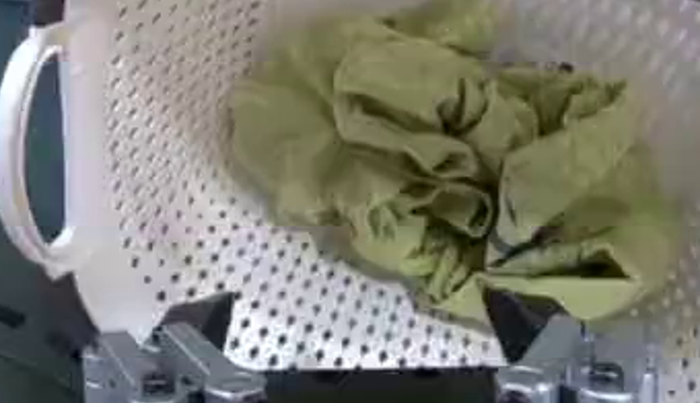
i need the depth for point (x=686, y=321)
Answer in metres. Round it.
0.41
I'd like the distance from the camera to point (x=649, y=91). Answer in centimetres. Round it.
38
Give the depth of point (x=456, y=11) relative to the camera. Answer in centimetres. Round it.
37
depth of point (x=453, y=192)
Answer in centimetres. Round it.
40
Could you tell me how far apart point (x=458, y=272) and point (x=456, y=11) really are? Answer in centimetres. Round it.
16
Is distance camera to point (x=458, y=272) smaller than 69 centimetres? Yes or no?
yes
